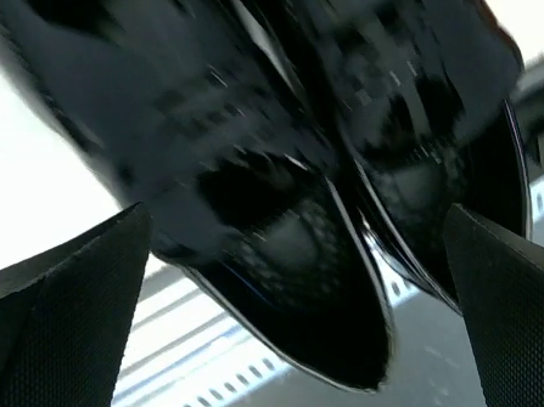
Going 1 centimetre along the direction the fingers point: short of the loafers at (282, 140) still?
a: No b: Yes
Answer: b
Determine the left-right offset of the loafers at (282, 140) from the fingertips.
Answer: 0.5 centimetres left
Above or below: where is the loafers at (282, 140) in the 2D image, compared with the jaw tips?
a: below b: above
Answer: b
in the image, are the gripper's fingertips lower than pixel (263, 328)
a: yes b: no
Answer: b
